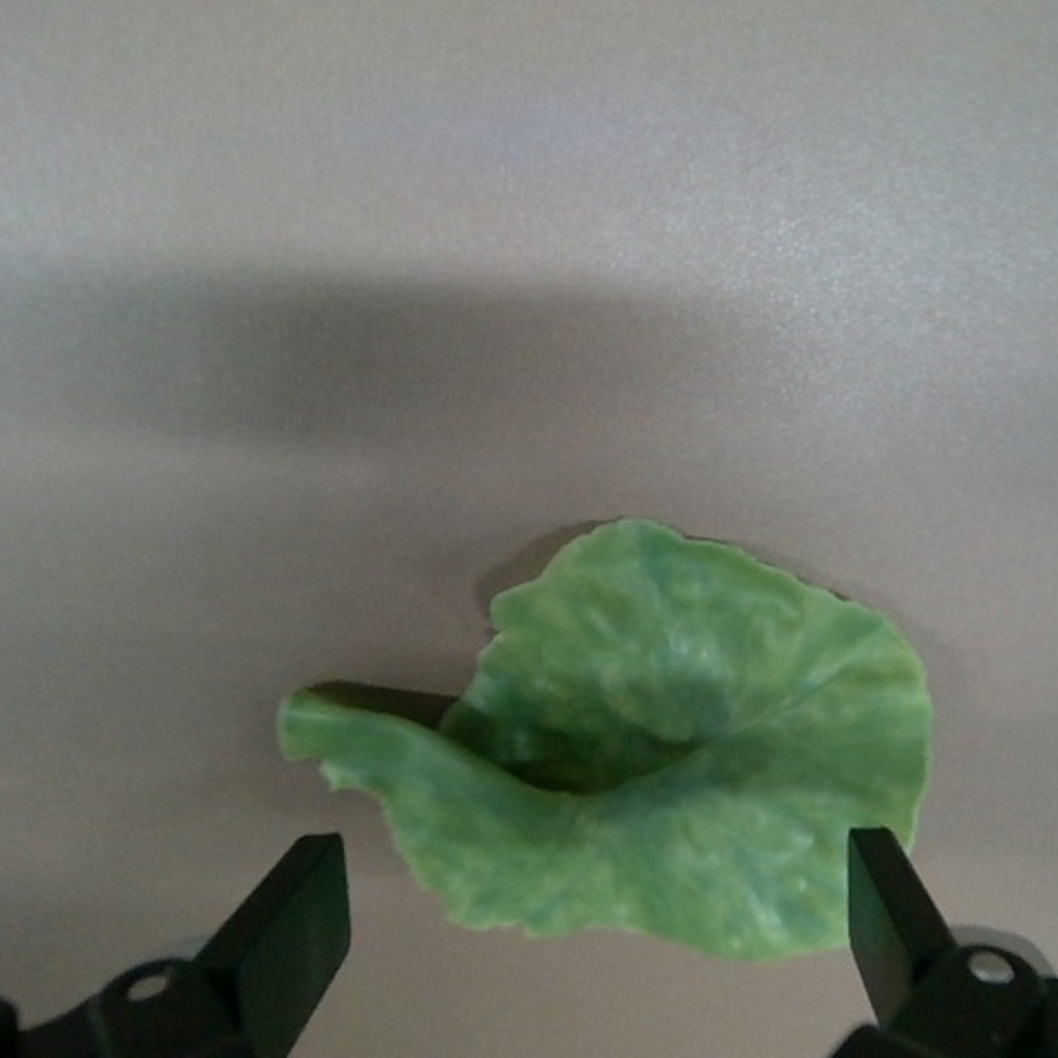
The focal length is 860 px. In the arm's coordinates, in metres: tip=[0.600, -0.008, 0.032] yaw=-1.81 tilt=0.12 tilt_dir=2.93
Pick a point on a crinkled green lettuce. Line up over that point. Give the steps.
Crinkled green lettuce: at (666, 743)
Going straight down, the gripper lands at: (606, 759)
Error right in the image ≈ 0.015 m
Error up in the image ≈ 0.004 m
Image right, in the arm's axes = (cos(yaw), sin(yaw)) = (cos(-1.81), sin(-1.81)) = (-0.237, -0.972)
Image up, in the arm's axes = (-sin(yaw), cos(yaw)) = (0.972, -0.237)
Move = error right × image right + error up × image up = 0.015 × (-0.237, -0.972) + 0.004 × (0.972, -0.237) = (0.000, -0.016) m
Goal = tip + move = (0.600, -0.008) + (0.000, -0.016) = (0.600, -0.024) m
Distance to move = √(0.000² + (-0.016)²) = 0.016 m
Lined up before moving (within 0.02 m)? 0.016 < 0.02, so yes
